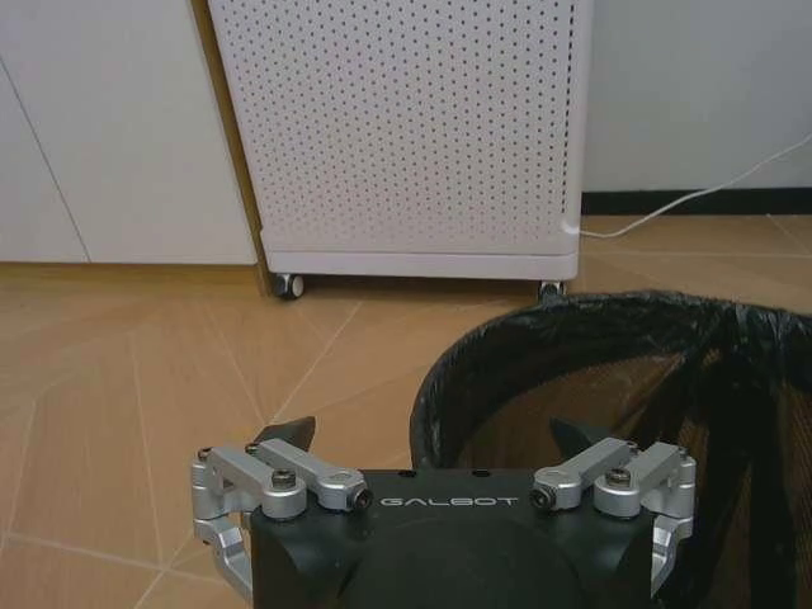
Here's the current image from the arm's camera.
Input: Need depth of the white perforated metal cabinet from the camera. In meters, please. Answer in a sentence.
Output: As far as I can tell, the white perforated metal cabinet is 0.754 m from the camera.
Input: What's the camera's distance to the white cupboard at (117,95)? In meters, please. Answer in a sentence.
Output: The white cupboard at (117,95) is at a depth of 0.828 m.
